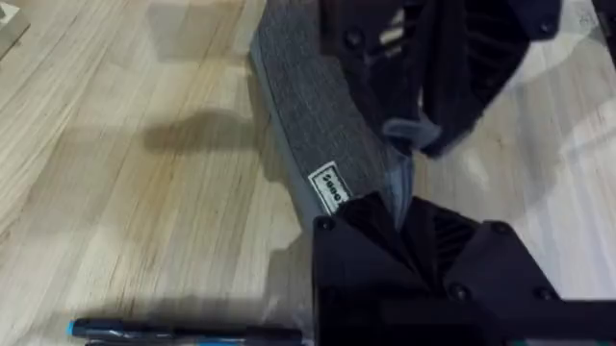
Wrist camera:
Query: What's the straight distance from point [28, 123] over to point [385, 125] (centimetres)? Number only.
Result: 24.3
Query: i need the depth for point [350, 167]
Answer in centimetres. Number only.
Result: 20.3
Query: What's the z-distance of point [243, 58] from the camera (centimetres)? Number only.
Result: 30.3
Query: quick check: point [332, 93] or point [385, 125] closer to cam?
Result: point [385, 125]
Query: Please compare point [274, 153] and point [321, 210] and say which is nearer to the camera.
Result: point [321, 210]
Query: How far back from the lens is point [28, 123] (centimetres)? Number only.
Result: 24.0
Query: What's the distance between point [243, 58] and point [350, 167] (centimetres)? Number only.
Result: 16.0
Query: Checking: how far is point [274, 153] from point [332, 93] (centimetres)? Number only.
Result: 8.0
